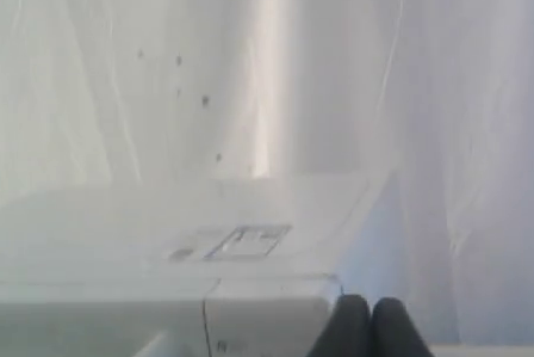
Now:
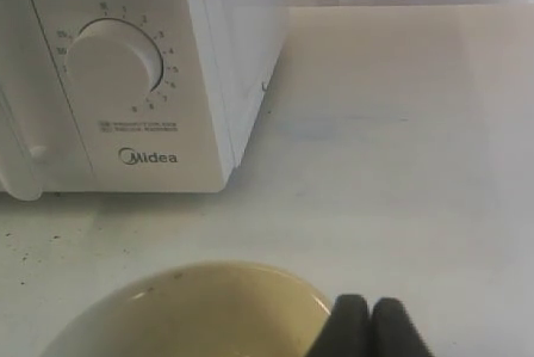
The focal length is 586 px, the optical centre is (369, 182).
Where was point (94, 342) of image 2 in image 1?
out of view
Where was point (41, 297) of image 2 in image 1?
out of view
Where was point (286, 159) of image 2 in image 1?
out of view
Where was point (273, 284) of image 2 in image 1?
out of view
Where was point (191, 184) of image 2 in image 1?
out of view
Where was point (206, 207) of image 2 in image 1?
out of view
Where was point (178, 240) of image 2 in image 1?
out of view
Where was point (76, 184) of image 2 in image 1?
out of view
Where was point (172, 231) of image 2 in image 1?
out of view
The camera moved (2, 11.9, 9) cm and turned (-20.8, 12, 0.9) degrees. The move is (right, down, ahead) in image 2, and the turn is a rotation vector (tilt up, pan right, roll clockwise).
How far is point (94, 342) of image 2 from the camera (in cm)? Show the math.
Same point in image 1: out of view, so can't triangulate
Depth by eye ≈ 25.4 cm
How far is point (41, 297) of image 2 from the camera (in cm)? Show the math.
Same point in image 1: out of view, so can't triangulate
Depth by eye ≈ 33.7 cm
